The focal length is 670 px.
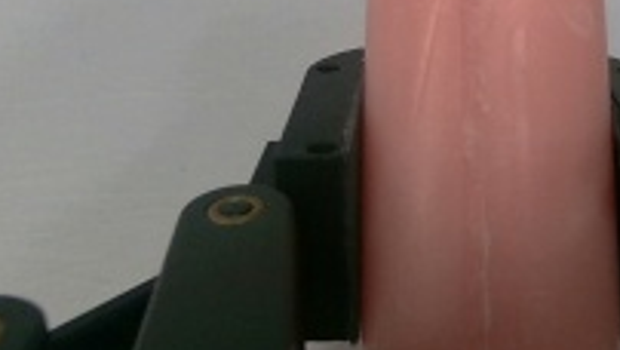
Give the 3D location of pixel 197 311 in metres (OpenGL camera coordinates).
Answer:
(-0.010, -0.012, -0.065)

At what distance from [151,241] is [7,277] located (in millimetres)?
26

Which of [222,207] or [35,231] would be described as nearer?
[222,207]

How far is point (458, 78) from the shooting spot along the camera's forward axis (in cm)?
7.6

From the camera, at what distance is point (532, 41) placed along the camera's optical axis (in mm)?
75

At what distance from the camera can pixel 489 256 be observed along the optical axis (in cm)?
7.3

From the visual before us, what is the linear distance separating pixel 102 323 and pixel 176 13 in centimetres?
7.7

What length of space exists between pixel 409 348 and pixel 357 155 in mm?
24

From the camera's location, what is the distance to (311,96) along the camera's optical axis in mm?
94

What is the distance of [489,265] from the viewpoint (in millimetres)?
73

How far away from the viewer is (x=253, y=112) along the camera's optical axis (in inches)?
5.21

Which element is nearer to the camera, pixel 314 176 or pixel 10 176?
pixel 314 176

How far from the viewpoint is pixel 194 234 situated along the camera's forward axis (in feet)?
0.248

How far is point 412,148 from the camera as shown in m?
0.078

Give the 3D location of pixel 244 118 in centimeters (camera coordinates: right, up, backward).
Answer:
(-1.2, 1.1, -13.3)

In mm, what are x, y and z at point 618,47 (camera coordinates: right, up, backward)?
(62, 25, -124)

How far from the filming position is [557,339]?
2.81 inches

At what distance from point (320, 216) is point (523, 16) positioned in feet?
0.111

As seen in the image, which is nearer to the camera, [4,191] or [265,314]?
[265,314]

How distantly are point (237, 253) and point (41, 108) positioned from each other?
0.081 meters

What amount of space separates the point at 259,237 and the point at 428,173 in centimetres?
2.0
